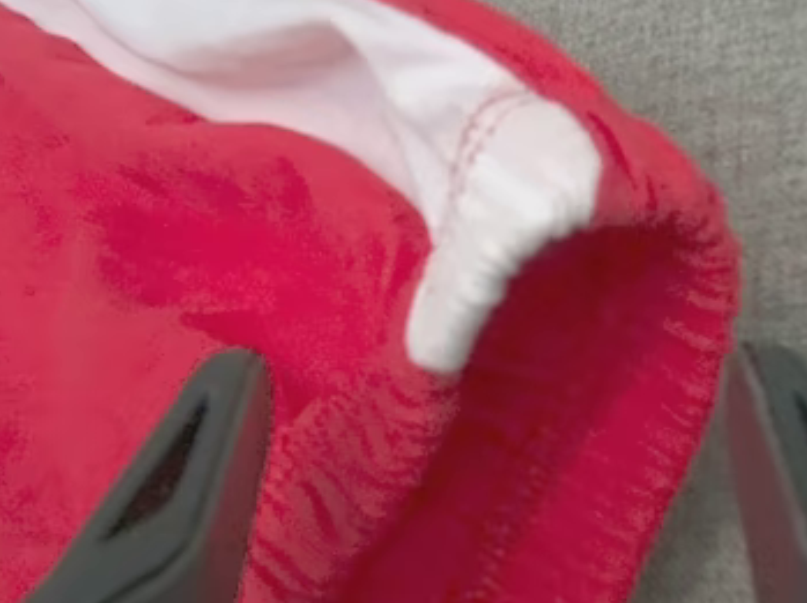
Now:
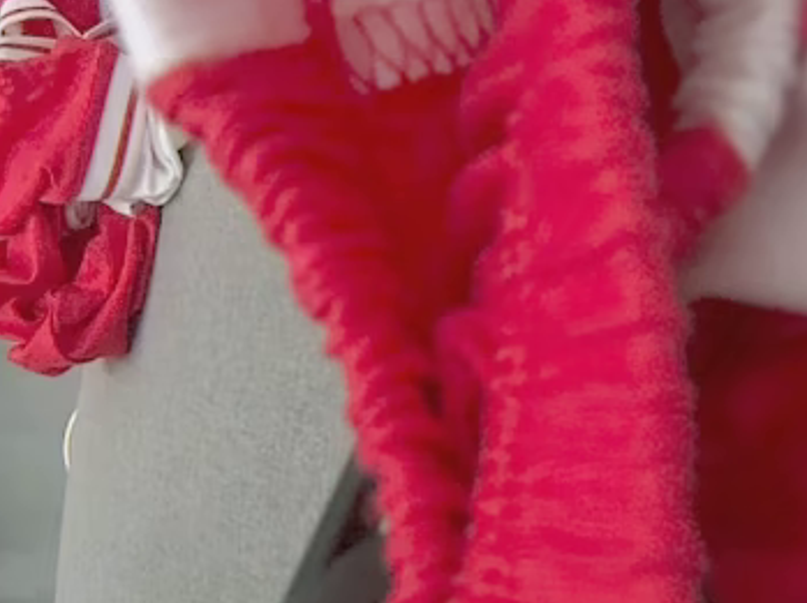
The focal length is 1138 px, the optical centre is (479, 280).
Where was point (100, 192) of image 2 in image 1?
out of view
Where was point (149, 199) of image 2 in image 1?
out of view
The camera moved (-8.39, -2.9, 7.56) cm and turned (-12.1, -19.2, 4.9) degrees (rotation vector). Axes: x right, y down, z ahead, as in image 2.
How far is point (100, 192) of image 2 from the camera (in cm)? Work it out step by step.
Same point in image 1: out of view, so can't triangulate
Estimated depth ≈ 43.8 cm
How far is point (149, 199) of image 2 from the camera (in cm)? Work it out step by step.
Same point in image 1: out of view, so can't triangulate
Estimated depth ≈ 45.5 cm
